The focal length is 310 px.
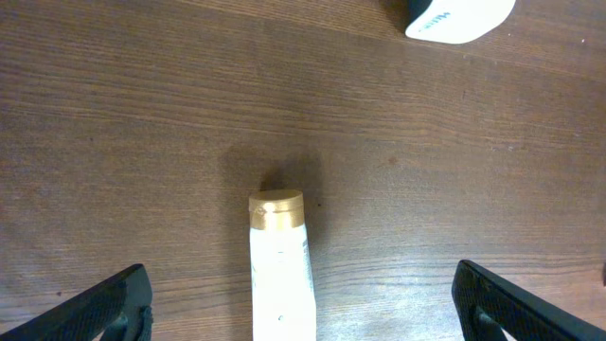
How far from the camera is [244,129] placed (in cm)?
28.5

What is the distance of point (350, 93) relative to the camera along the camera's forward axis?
1.029 feet

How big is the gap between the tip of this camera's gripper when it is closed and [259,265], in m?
0.168

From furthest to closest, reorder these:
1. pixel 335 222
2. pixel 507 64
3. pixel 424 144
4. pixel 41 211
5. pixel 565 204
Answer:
1. pixel 565 204
2. pixel 507 64
3. pixel 424 144
4. pixel 335 222
5. pixel 41 211

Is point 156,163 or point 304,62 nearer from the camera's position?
point 156,163

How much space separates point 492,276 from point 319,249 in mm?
244

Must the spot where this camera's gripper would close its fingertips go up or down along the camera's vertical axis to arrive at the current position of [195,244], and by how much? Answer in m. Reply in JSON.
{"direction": "down", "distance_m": 0.033}

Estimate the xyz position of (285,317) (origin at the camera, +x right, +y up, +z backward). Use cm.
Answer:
(-1.5, -12.3, -25.7)

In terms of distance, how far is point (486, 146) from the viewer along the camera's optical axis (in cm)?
37.3

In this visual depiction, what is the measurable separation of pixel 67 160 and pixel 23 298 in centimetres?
11.6

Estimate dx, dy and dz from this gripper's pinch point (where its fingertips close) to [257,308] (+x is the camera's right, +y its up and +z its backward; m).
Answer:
(-0.039, -0.084, -0.167)

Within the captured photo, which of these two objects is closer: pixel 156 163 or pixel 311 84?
pixel 156 163

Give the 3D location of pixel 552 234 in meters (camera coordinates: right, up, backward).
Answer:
(0.345, -0.088, -0.422)

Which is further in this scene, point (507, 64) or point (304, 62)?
point (507, 64)

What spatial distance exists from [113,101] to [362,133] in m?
0.229

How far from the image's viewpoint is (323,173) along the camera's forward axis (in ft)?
1.023

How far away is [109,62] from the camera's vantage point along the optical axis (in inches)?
9.77

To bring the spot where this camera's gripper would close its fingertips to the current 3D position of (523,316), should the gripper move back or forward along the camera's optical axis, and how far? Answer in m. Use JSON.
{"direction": "back", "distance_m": 0.028}

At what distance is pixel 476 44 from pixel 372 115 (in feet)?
0.529

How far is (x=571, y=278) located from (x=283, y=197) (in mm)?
463

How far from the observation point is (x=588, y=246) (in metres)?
0.446

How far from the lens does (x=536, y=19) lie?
38.1 cm

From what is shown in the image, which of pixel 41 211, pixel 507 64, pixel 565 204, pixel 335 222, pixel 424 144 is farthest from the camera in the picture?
pixel 565 204

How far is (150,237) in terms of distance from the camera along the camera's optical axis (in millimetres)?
268

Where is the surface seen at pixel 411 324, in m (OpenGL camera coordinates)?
(0.127, -0.181, -0.361)

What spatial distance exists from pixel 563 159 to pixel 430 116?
0.754 feet

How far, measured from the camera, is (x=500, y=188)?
386mm
